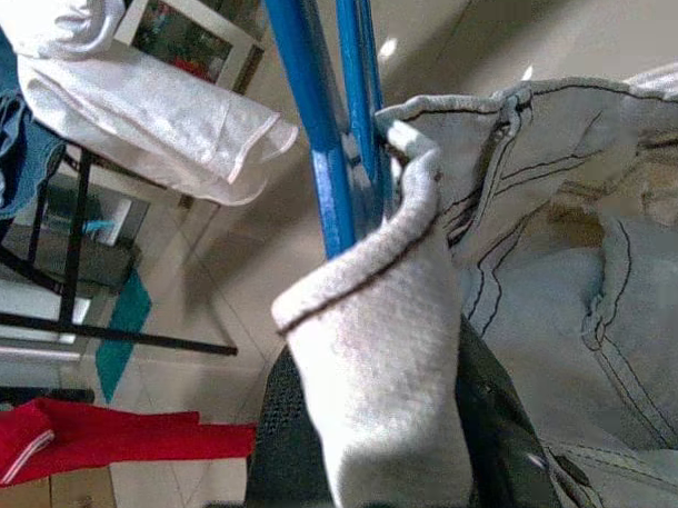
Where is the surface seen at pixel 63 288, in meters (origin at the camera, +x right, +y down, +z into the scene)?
(-0.626, 0.079, 1.006)

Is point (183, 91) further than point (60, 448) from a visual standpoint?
No

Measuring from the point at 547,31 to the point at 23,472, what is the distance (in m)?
1.20

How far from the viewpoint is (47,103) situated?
19.11 inches

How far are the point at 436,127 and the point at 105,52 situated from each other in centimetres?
48.5

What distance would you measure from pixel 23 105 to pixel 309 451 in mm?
632

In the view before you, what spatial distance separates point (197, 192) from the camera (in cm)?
63.6

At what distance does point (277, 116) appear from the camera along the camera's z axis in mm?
586

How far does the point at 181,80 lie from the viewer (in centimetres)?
51.0

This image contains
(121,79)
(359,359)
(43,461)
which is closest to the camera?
(359,359)

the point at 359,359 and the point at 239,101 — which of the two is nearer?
the point at 359,359

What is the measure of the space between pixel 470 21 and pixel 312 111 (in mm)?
1125

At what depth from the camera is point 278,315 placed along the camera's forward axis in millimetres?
61

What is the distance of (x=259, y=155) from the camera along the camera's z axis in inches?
23.00

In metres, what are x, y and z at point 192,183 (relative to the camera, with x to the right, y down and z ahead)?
(-0.199, -0.094, 0.604)

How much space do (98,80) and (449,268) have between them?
51.7 cm

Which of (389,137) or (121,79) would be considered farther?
(121,79)

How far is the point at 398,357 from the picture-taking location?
61 millimetres

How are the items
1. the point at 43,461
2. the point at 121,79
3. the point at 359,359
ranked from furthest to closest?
1. the point at 43,461
2. the point at 121,79
3. the point at 359,359

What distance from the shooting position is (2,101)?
1.728 feet

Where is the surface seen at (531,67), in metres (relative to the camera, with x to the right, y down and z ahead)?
(0.387, -0.375, 0.887)

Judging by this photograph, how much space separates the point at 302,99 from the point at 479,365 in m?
0.05

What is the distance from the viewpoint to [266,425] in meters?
0.07
